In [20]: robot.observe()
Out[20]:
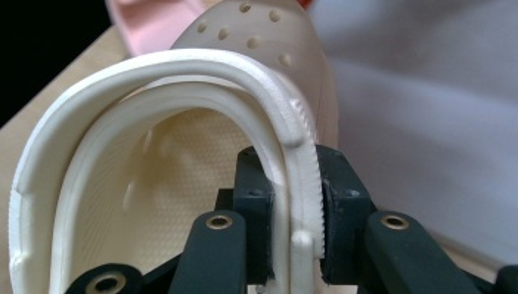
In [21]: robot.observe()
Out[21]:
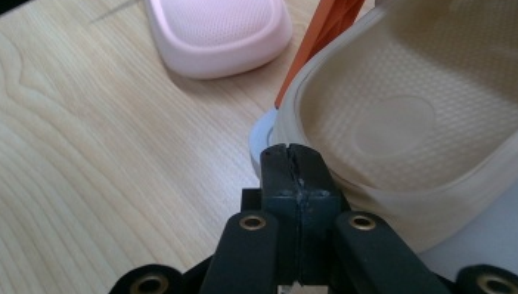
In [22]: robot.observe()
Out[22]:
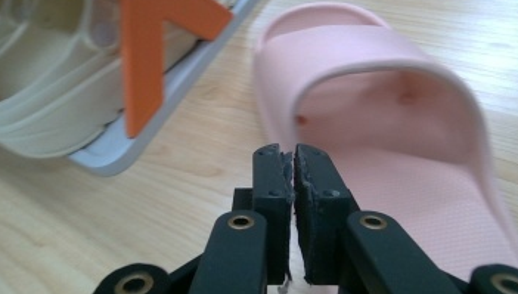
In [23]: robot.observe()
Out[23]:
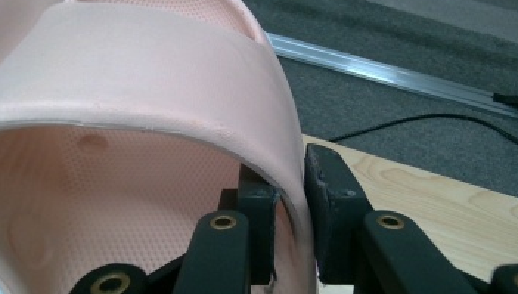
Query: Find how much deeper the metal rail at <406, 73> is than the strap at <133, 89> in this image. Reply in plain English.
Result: Taking the strap at <133, 89> as the reference, the metal rail at <406, 73> is farther away by 112 cm.
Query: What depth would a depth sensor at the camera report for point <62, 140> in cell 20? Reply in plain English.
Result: The depth of point <62, 140> in cell 20 is 9 cm.
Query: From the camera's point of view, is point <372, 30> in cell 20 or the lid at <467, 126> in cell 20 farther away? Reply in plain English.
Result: Of the lid at <467, 126> in cell 20 and point <372, 30> in cell 20, the one with the larger depth is point <372, 30> in cell 20.
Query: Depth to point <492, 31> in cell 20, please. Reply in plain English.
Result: Seen from the camera, point <492, 31> in cell 20 lies at a depth of 24 cm.
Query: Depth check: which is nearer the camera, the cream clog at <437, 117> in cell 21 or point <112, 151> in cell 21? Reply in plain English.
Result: The nearer to the camera, of the cream clog at <437, 117> in cell 21 and point <112, 151> in cell 21, is the cream clog at <437, 117> in cell 21.
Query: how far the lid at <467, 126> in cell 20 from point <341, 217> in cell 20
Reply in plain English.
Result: The distance of the lid at <467, 126> in cell 20 from point <341, 217> in cell 20 is about 17 cm.
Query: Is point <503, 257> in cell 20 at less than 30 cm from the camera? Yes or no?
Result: yes
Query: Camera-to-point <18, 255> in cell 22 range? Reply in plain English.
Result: The scene depth at point <18, 255> in cell 22 is 21 cm.
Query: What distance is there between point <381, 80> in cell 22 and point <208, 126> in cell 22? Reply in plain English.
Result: Point <381, 80> in cell 22 and point <208, 126> in cell 22 sit about 12 cm from each other.
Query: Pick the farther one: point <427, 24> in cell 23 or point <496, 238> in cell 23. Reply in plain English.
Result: Comparing how far point <427, 24> in cell 23 and point <496, 238> in cell 23 are from the camera, the farther is point <427, 24> in cell 23.
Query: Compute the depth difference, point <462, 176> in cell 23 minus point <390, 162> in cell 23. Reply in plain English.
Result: The difference in camera distance, point <462, 176> in cell 23 minus point <390, 162> in cell 23, is 68 cm.
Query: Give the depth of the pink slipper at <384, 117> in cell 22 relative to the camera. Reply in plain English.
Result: The image puts the pink slipper at <384, 117> in cell 22 at a depth of 20 cm.
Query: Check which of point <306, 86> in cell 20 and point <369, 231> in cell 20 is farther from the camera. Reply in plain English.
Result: Given point <306, 86> in cell 20 and point <369, 231> in cell 20, the farther one from the lens is point <306, 86> in cell 20.
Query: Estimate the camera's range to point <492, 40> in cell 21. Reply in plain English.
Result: The distance from the camera to point <492, 40> in cell 21 is 15 cm.
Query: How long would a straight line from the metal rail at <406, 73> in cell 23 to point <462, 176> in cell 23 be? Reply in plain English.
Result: The actual distance between the metal rail at <406, 73> in cell 23 and point <462, 176> in cell 23 is close to 42 cm.
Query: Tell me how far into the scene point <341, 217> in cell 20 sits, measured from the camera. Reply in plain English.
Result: From the look of it, point <341, 217> in cell 20 is 8 cm from the camera.
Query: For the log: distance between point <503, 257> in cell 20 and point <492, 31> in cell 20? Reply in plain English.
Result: Taking depth into account, point <503, 257> in cell 20 and point <492, 31> in cell 20 are 17 cm apart.
